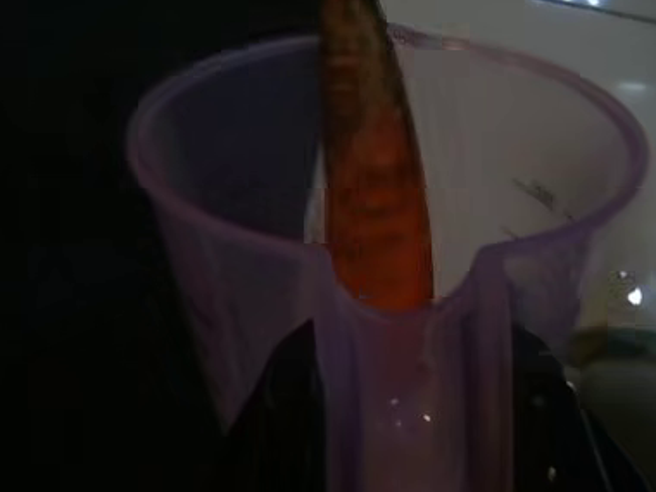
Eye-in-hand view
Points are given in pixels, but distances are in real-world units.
Straight-line distance, the point at <494, 463> to the point at <415, 246>: six centimetres.
Between the point at <415, 246> and the point at <613, 458>, the object deeper in the scene is the point at <415, 246>.
Looking through the camera, the point at <584, 423> is about eight centimetres away.
